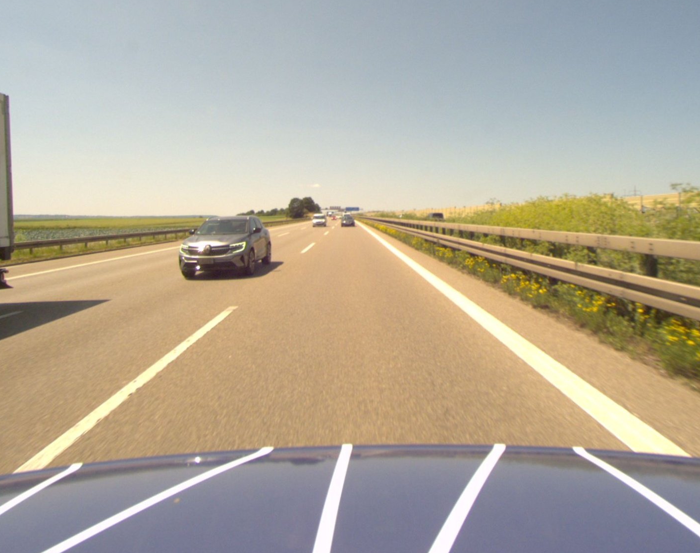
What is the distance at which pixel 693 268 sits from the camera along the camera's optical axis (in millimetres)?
4489

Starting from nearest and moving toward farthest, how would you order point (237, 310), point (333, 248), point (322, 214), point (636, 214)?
point (237, 310)
point (636, 214)
point (333, 248)
point (322, 214)

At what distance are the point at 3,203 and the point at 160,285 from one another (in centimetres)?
389

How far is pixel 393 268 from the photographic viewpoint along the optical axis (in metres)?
13.3

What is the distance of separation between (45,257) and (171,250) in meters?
5.70

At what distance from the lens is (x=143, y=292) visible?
1078 cm

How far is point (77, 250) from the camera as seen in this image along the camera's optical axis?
22.2 metres

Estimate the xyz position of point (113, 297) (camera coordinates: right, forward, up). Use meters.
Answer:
(-5.15, 9.98, -0.42)

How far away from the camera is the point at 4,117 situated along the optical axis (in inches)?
320

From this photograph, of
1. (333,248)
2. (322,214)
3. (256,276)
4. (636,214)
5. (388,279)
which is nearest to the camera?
(636,214)

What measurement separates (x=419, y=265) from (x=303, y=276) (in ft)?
12.1

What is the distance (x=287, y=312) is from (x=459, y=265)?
6.79 metres

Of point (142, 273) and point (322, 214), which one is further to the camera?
point (322, 214)

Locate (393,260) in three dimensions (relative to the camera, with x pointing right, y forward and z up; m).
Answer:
(1.52, 15.78, 0.61)

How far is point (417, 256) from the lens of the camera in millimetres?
16299

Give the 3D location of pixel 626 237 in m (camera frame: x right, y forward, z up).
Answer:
(4.32, 7.03, 0.63)

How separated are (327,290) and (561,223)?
4.97 m

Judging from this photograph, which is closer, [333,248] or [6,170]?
[6,170]

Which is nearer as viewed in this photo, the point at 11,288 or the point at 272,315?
the point at 272,315

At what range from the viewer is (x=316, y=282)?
11.2 m

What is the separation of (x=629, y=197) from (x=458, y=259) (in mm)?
40352

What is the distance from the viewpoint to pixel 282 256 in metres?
18.5

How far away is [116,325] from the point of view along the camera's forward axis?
7368 millimetres
